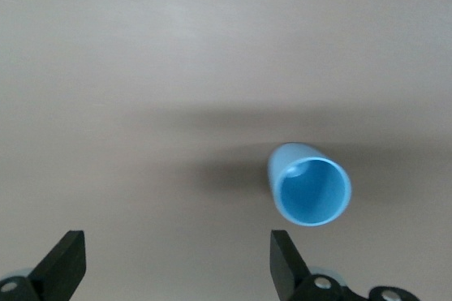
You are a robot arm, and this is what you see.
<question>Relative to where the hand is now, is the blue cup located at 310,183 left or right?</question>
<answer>Right</answer>
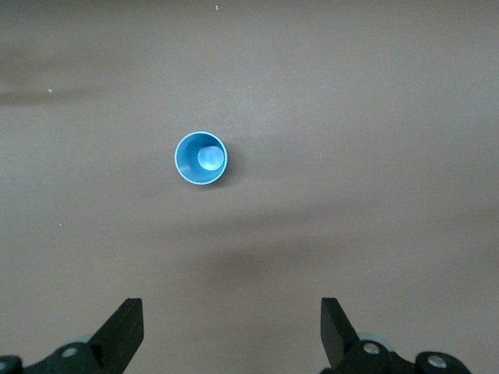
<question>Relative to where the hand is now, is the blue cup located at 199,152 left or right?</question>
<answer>Left</answer>
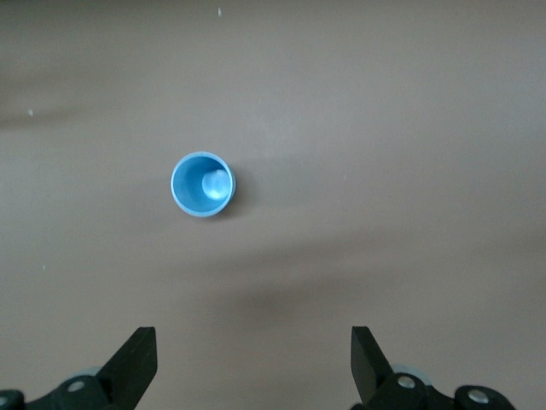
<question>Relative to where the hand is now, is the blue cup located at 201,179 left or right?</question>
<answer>Left</answer>
